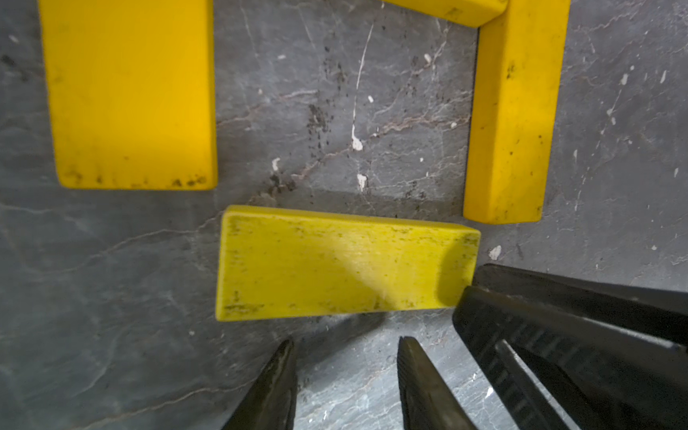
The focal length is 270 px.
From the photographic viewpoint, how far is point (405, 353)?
8.8 centimetres

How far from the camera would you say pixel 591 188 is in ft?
0.46

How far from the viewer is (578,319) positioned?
6.3 cm

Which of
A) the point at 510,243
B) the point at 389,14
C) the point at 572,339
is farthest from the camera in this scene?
the point at 510,243

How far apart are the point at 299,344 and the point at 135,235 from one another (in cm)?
6.2

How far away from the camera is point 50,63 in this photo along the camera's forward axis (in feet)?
0.17

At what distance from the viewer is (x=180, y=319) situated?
0.08 m

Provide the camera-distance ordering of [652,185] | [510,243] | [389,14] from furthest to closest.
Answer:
[652,185]
[510,243]
[389,14]

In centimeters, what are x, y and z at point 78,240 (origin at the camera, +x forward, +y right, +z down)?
(7.1, -7.0, 0.6)

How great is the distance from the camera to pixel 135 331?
7.9 cm

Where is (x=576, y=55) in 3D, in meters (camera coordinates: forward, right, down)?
(0.119, 0.108, -0.069)

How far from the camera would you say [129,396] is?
8.2 cm

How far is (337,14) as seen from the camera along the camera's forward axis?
8.2cm

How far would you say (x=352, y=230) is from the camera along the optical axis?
8.0cm

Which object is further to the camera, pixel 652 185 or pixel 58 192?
pixel 652 185

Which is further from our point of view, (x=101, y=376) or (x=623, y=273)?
(x=623, y=273)

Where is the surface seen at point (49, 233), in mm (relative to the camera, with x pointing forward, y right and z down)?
(69, -75, 5)

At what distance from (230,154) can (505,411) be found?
0.18 meters

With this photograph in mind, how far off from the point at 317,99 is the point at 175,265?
2.52 inches

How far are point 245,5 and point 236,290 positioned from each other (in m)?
0.07

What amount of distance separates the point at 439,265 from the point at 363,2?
8.6 cm

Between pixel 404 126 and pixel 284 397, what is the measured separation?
9.1 cm
